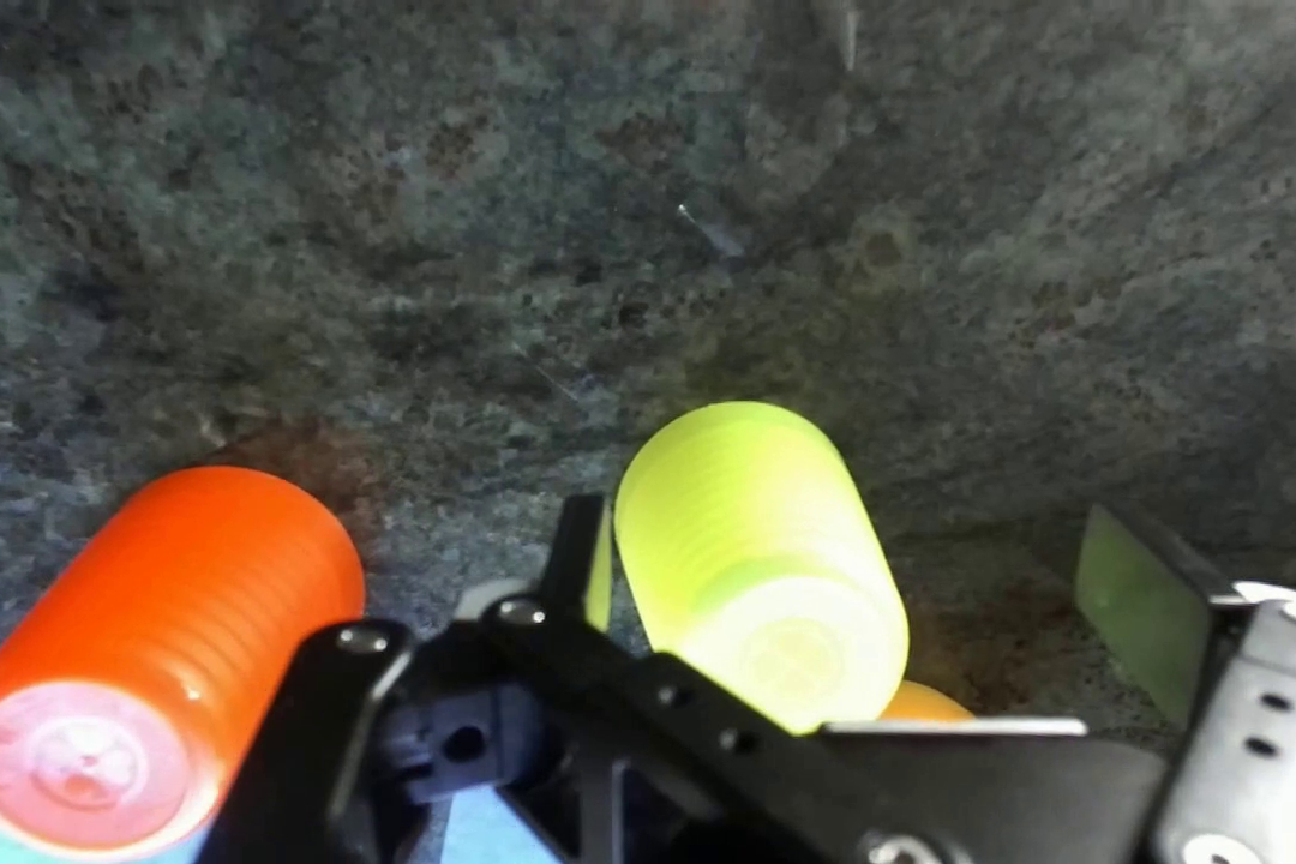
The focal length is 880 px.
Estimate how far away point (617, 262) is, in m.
0.25
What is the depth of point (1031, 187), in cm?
25.4
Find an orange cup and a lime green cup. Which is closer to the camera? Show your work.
Orange cup: at (123, 691), depth ~ 17.9 cm
Lime green cup: at (747, 538), depth ~ 20.1 cm
Comparison: 17.9 < 20.1
Closer: orange cup
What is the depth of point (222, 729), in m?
0.19
